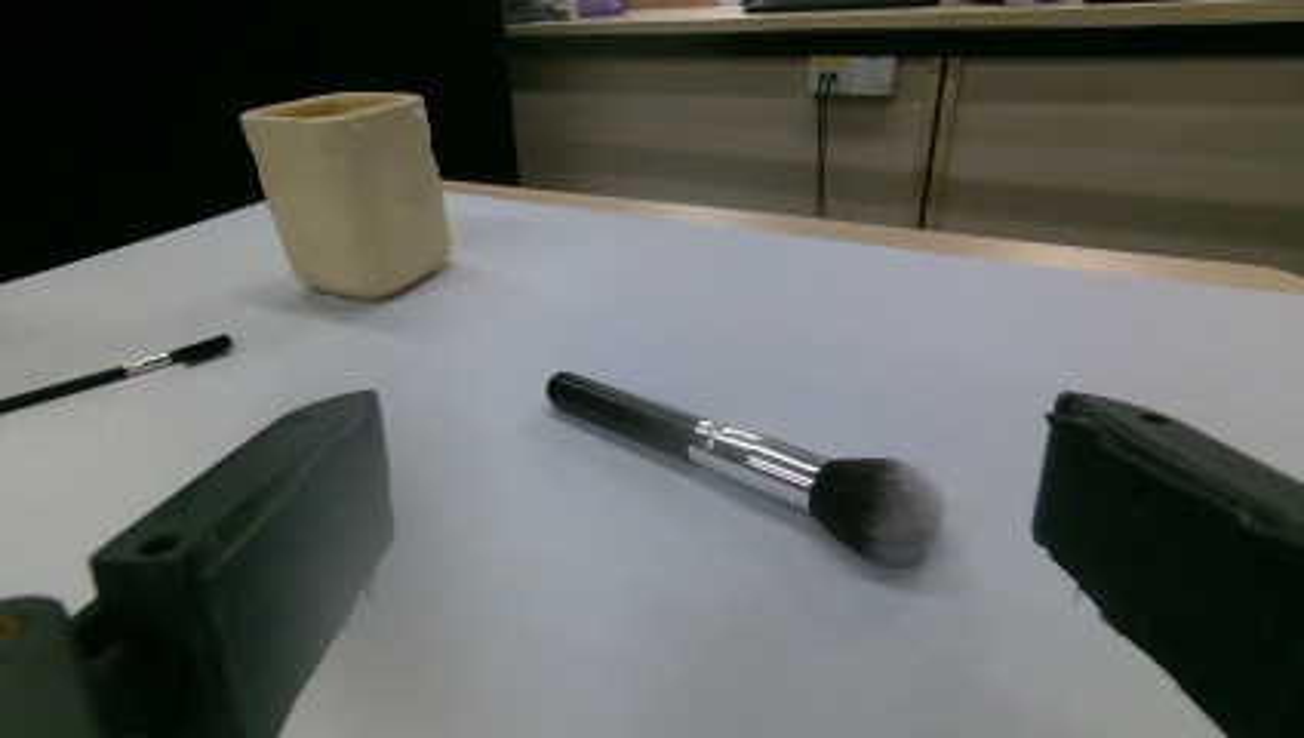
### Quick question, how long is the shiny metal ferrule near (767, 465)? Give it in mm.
45 mm end to end.

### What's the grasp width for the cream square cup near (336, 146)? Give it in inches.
3.8 in

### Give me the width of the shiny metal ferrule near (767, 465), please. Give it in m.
Around 0.017 m, I'd say.

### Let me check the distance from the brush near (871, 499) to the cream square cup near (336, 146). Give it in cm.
It comes to 32.2 cm.

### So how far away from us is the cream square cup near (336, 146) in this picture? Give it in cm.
35.6 cm.

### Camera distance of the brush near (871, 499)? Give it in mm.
203 mm or so.

